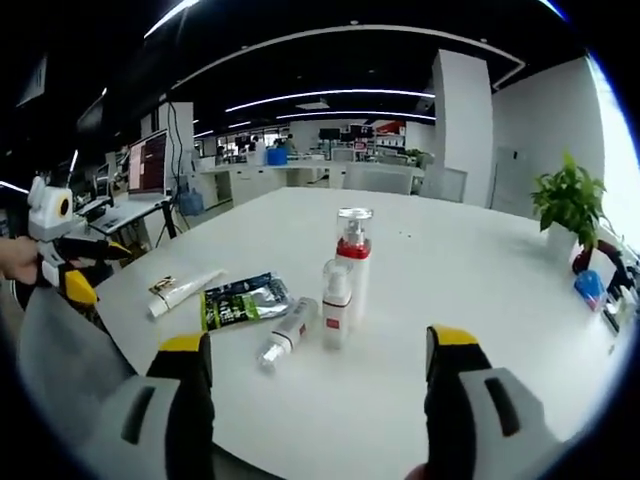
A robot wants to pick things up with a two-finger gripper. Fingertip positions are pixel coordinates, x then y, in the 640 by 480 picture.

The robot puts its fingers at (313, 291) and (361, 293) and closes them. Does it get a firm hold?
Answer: Yes

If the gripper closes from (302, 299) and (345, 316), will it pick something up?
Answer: No

